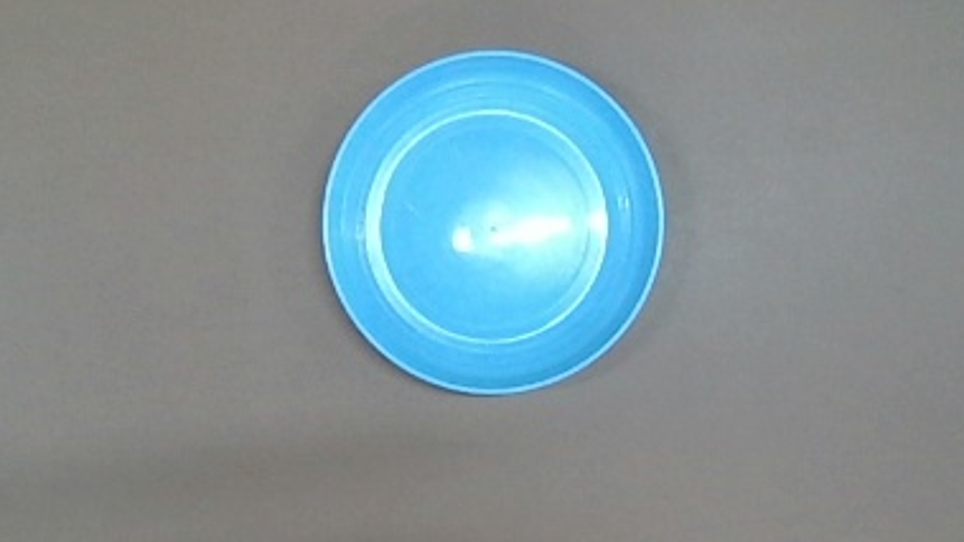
[INFO] the blue plate real width: 7.7 in
[INFO] the blue plate depth estimate: 23.2 in
